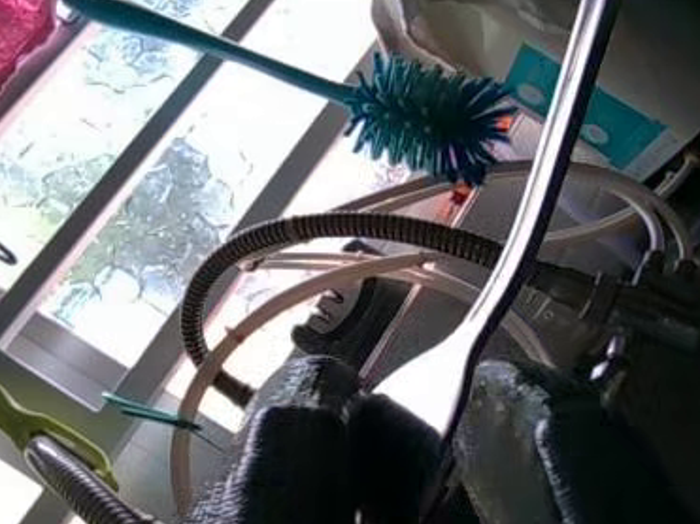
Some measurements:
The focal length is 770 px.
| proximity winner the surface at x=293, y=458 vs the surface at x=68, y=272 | The surface at x=293, y=458. |
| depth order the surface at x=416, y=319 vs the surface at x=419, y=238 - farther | The surface at x=416, y=319. |
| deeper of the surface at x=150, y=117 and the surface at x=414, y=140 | The surface at x=150, y=117. |
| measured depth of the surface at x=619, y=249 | 0.47 metres. |
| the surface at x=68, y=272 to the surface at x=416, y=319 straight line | 0.27 metres. |
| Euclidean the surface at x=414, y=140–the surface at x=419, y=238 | 0.06 metres. |
